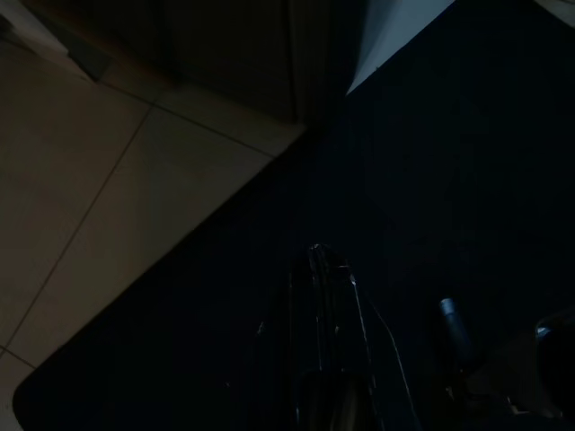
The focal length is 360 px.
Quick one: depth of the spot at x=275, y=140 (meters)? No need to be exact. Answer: ~0.80 m
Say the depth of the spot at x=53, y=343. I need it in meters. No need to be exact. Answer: ~0.77 m
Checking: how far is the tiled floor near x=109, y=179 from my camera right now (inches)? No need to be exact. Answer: ~32 in
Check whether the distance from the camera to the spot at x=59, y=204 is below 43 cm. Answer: no
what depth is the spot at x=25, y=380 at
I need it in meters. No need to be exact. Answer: ~0.75 m
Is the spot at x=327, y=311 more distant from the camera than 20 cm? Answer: no
